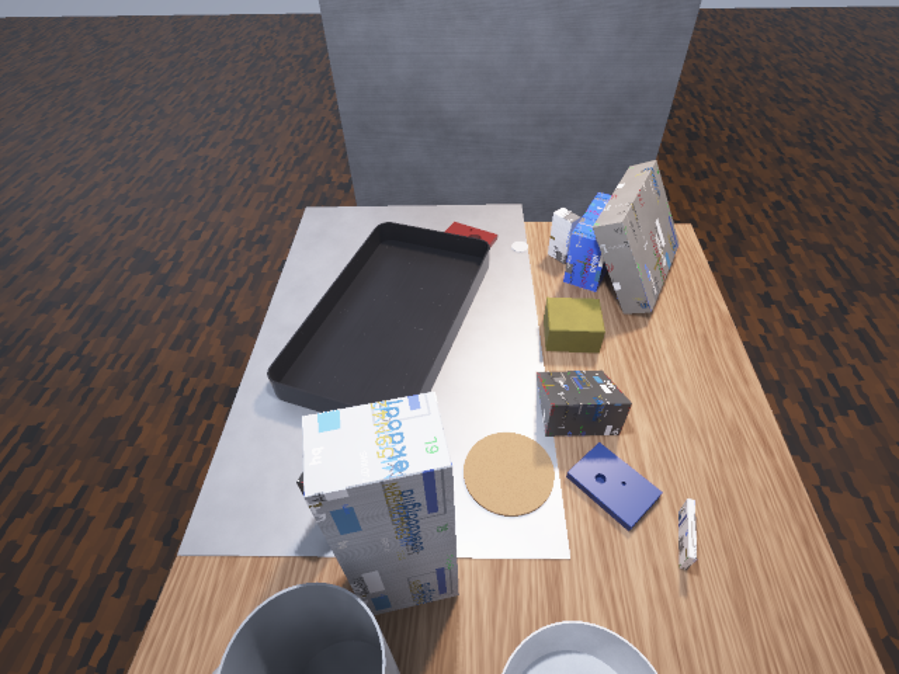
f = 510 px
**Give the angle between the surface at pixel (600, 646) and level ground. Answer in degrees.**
76

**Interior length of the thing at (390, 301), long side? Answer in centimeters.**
32

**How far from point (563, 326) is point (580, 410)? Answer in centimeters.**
13

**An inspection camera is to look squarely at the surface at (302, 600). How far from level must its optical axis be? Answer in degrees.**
0

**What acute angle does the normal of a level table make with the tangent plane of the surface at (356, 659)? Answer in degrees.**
90

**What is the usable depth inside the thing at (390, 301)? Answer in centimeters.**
3

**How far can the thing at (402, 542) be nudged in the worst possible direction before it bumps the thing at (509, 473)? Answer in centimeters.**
4

